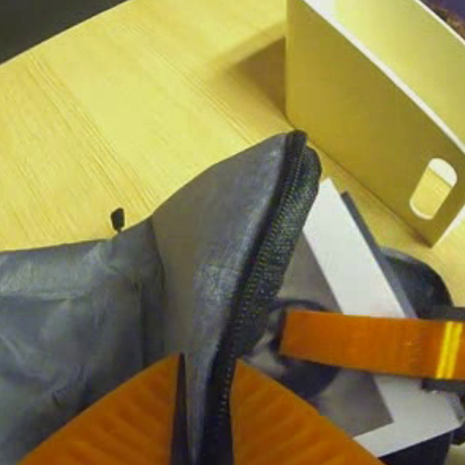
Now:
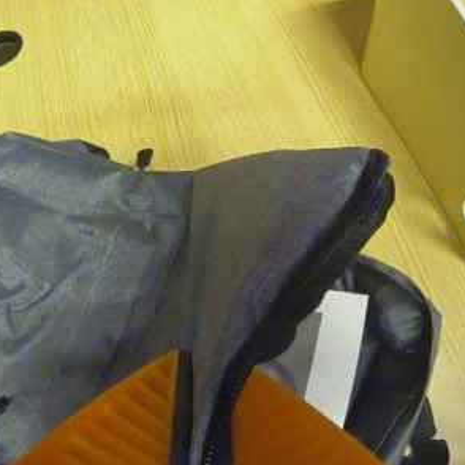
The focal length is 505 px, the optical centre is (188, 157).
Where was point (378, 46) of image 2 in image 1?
[296, 92]
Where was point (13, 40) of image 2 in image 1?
out of view
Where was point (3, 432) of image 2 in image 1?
out of view
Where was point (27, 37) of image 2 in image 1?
out of view
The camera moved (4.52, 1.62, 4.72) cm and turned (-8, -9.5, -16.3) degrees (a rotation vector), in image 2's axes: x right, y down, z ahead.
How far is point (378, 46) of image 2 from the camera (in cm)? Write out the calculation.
In image 1: (296, 92)
Lens distortion: too large to triangulate
Depth ≈ 40.0 cm
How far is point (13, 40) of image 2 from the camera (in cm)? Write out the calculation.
In image 1: out of view, so can't triangulate
Depth ≈ 52.2 cm
